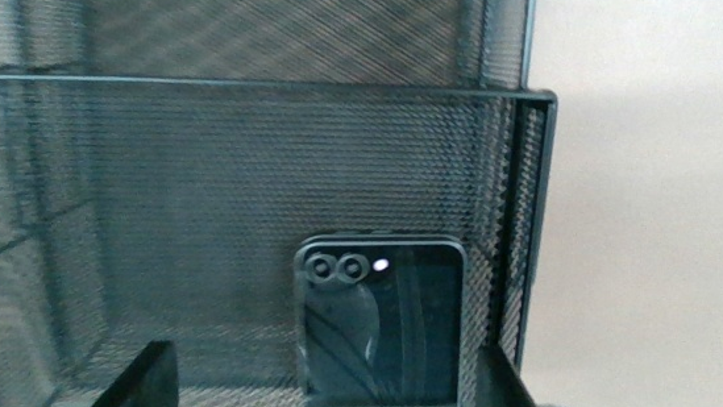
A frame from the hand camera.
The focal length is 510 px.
[request] Is the phone inside 9 cm of the manipulator's finger tips?
[reply] Yes.
